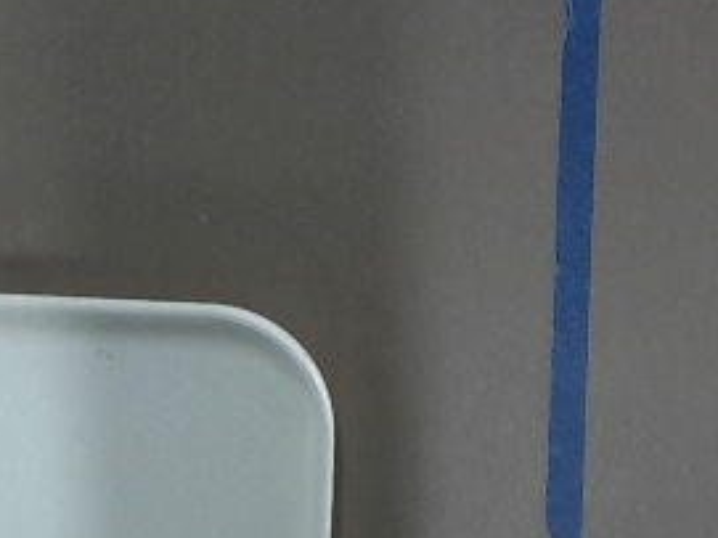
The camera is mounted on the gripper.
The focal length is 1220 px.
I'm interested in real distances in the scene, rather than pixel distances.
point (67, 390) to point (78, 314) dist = 22 millimetres
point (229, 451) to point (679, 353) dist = 127 millimetres
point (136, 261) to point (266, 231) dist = 37 millimetres
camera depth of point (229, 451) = 352 millimetres
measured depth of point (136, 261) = 351 millimetres
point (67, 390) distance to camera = 357 millimetres
